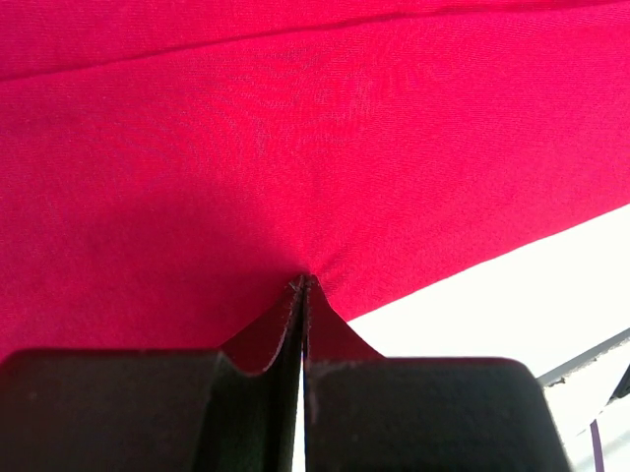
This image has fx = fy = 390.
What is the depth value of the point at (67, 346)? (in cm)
Somewhere near 13.0 centimetres.

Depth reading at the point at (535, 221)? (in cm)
Roughly 18.3 centimetres.

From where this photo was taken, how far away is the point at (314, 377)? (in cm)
Its depth is about 3.3 centimetres.

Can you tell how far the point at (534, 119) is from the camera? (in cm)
The point at (534, 119) sits about 15.8 centimetres away.

